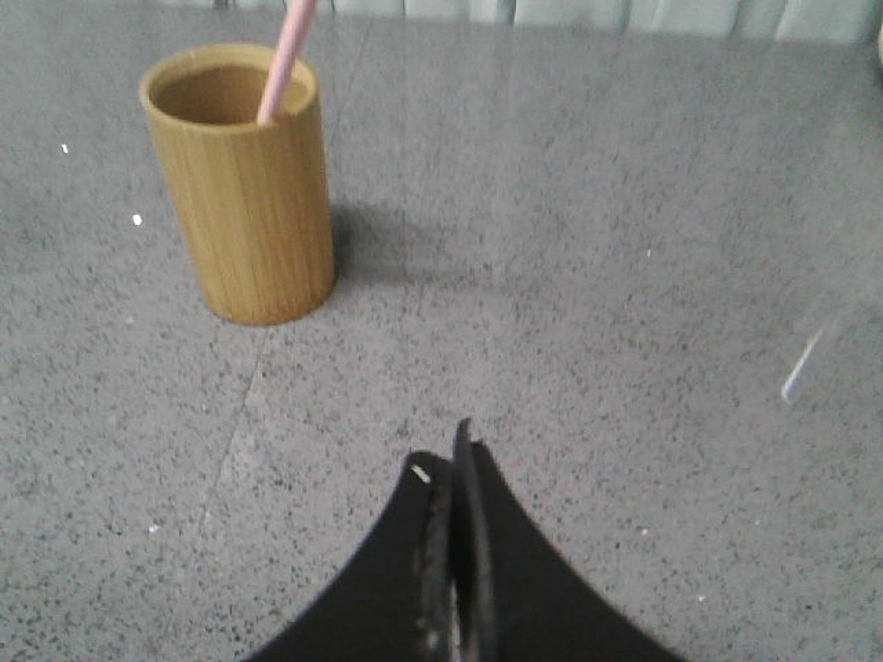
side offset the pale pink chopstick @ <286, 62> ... Left 65mm
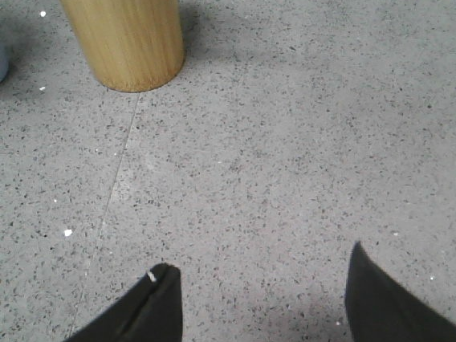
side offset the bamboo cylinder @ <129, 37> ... Left 92mm
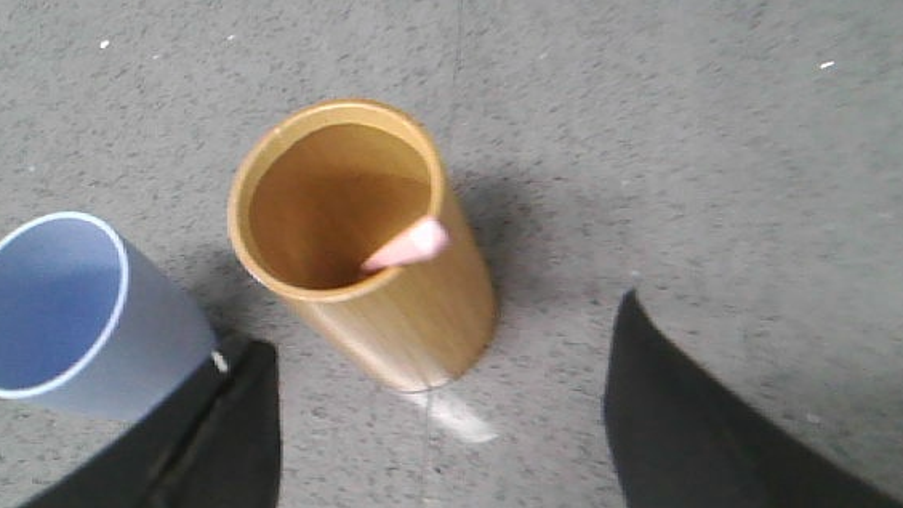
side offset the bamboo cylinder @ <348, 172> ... Left 36mm
